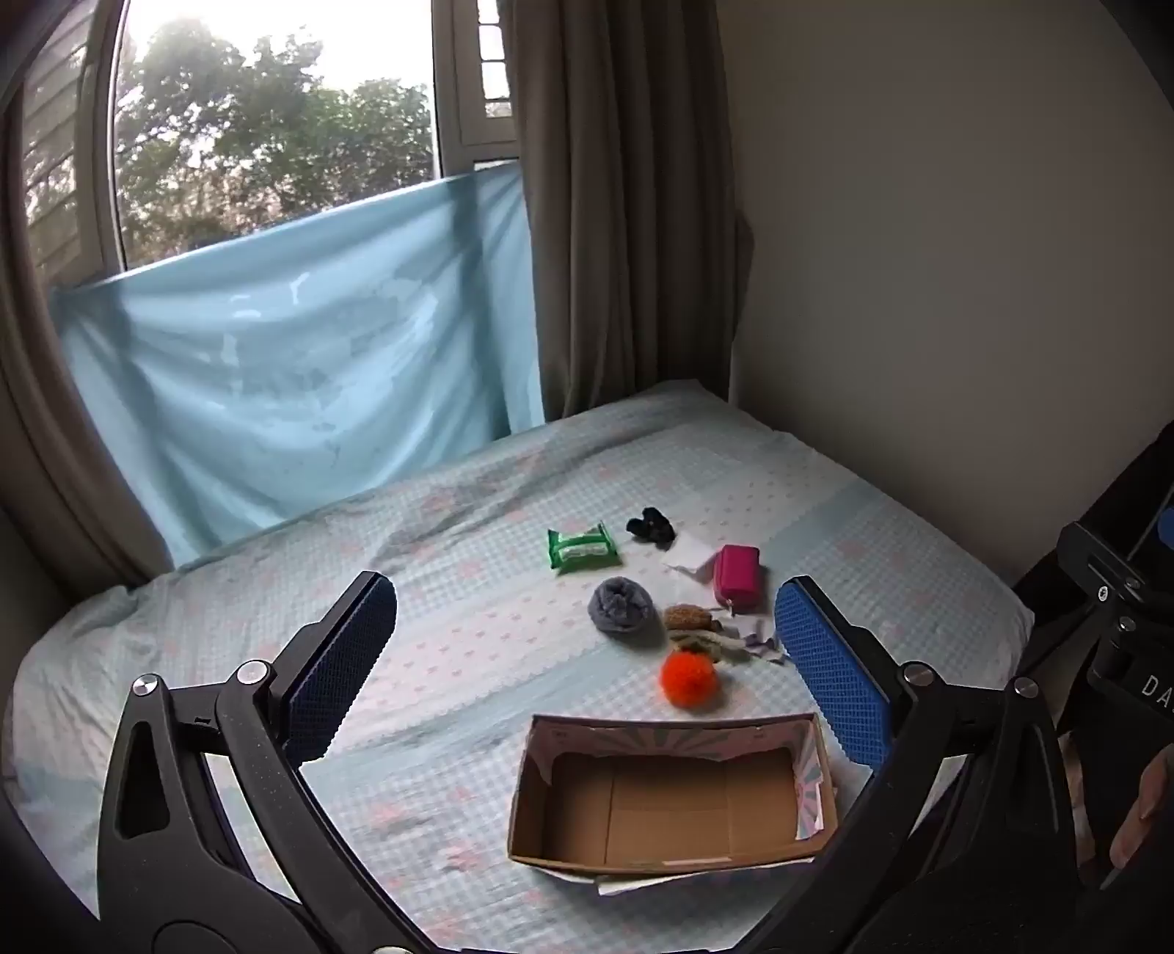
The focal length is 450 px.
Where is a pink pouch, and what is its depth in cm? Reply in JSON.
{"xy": [735, 568], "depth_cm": 64.2}
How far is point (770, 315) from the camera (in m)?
1.079
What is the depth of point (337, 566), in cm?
72.0
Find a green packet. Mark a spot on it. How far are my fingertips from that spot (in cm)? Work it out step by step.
Where the fingertips would meet: at (586, 568), depth ≈ 13.1 cm
Green packet: at (585, 551), depth ≈ 71.1 cm
Forward = object depth − fingertip depth = 71.1 − 13.1 = 58.0 cm
Right of the fingertips ≈ -0.3 cm
Down from the fingertips ≈ 12.7 cm
Distance = √(forward² + right² + down²) = √(58.0² + (-0.3)² + 12.7²) = 59.4 cm
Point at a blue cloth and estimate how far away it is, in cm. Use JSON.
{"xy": [299, 365], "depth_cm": 88.4}
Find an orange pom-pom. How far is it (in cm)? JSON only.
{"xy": [687, 674], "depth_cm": 50.1}
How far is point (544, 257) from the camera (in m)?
0.930
